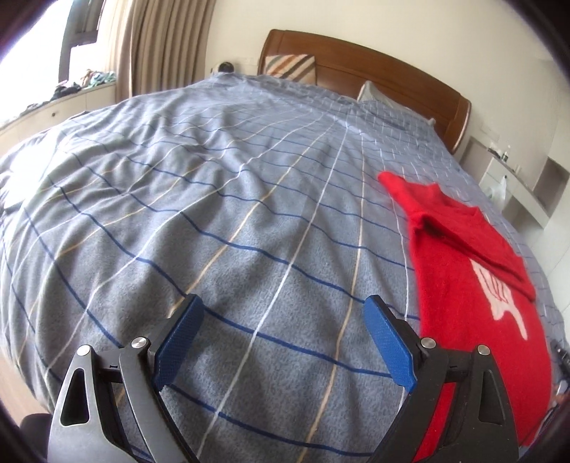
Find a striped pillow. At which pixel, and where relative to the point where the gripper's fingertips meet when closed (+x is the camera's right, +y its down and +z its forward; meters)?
(290,66), offset (0.068, -1.326, 1.168)

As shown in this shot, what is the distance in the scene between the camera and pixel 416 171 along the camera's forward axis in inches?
17.14

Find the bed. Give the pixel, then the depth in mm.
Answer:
[221, 228], 163 mm

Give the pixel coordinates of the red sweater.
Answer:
[474, 285]

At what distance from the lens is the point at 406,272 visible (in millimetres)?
169

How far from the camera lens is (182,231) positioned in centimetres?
15.0

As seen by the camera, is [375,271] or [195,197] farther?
[195,197]

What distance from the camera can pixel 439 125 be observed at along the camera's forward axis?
1259 mm

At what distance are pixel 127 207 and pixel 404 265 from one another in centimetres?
25.2

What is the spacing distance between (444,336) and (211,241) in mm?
188

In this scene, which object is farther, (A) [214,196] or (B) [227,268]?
(A) [214,196]

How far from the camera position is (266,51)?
1.338 meters

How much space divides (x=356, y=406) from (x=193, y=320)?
0.317ft

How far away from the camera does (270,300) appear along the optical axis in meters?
0.126

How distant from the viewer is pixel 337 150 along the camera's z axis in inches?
14.71

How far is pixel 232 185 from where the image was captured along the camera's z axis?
0.683 feet

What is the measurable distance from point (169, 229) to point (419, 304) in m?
0.200

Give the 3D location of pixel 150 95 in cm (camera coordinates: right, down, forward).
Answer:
(-40.4, -43.4, 48.1)

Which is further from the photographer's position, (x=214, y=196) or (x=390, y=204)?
(x=390, y=204)

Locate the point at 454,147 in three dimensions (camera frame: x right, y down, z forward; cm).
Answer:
(144.3, -74.3, 129.6)
